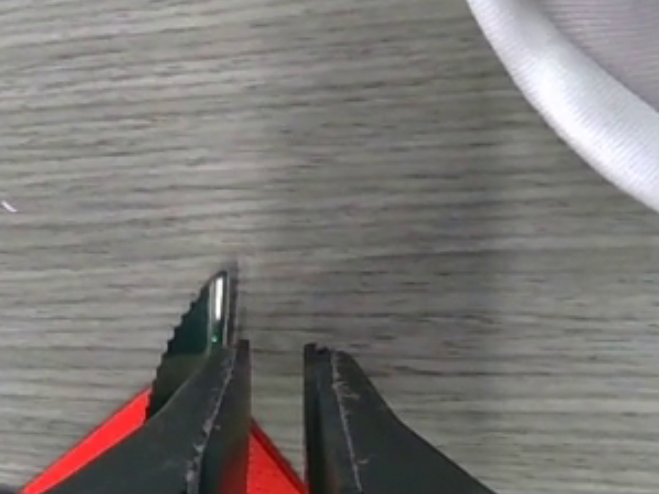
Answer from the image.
Is the spot at (89, 248) or the spot at (530, 170) the nearer one?
A. the spot at (89, 248)
B. the spot at (530, 170)

B. the spot at (530, 170)

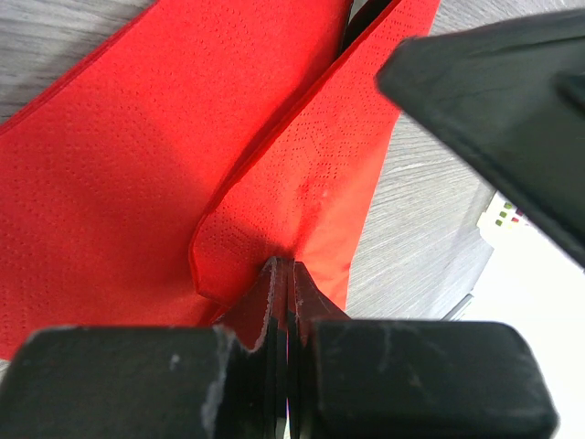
Is the spot at (175, 209) or the spot at (101, 157) the nearer one?
A. the spot at (175, 209)
B. the spot at (101, 157)

B. the spot at (101, 157)

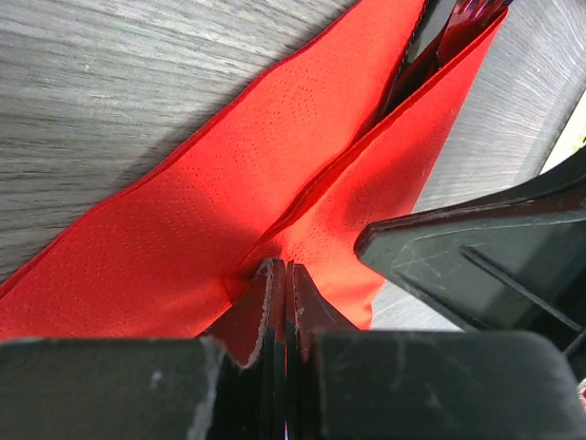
Is the spot at (217, 10) or the spot at (500, 130) the nearer one?
A. the spot at (217, 10)
B. the spot at (500, 130)

A. the spot at (217, 10)

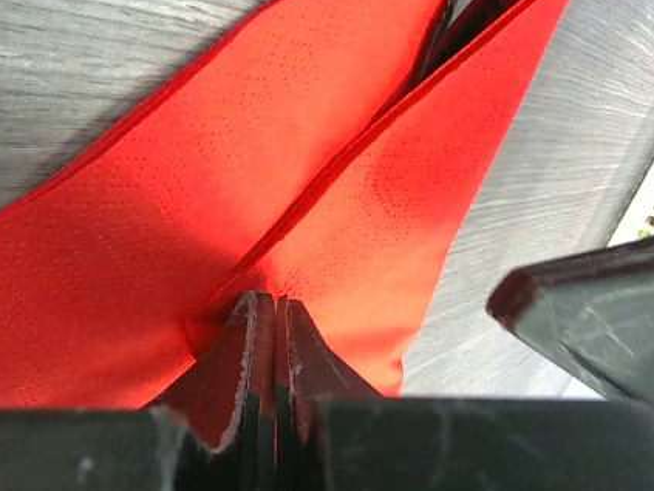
Is the spot at (574, 340) or the spot at (367, 386) the nearer one?
A. the spot at (574, 340)
B. the spot at (367, 386)

B. the spot at (367, 386)

